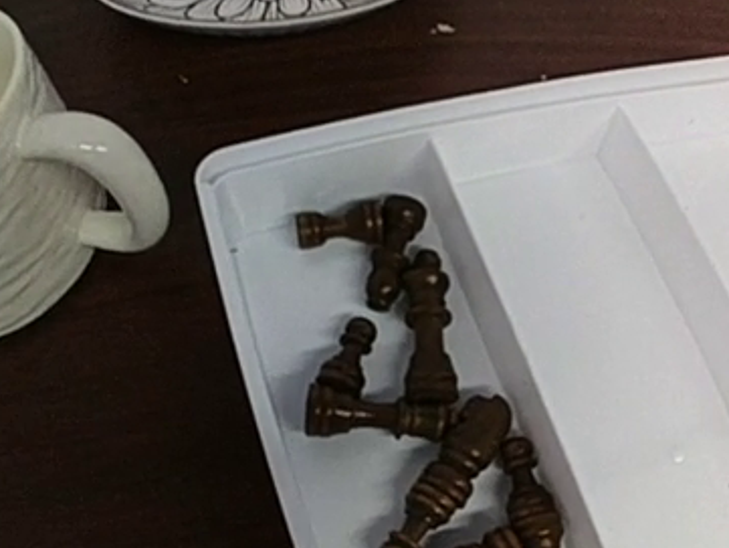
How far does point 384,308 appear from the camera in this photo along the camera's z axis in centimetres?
23.5

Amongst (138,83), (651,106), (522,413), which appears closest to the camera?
(522,413)

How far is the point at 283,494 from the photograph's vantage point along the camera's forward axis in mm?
173

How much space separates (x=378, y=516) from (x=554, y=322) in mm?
94

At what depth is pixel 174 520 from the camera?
208 mm

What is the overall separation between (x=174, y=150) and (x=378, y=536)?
178 mm

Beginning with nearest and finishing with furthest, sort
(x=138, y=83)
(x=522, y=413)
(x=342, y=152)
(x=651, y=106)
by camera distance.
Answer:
(x=522, y=413) < (x=342, y=152) < (x=651, y=106) < (x=138, y=83)

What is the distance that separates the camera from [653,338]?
0.778 ft

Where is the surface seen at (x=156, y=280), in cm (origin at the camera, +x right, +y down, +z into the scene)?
(-7.9, 0.2, 25.1)

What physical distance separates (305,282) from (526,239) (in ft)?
0.28

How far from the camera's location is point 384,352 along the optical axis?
0.23 m

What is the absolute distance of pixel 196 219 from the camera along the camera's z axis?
26.5 cm

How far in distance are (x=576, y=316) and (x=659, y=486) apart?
0.226ft

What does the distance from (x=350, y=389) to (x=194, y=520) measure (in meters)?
0.07

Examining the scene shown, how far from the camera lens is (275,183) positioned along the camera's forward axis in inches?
9.37

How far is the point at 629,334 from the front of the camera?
23.8cm

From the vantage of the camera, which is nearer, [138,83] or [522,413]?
[522,413]

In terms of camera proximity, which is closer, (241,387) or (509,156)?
(241,387)

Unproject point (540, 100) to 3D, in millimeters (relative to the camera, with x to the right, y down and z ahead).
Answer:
(66, -67, 248)

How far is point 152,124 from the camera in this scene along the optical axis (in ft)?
0.95

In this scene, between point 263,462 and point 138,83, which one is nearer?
point 263,462

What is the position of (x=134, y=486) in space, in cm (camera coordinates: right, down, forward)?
(-7.9, 7.0, 21.3)
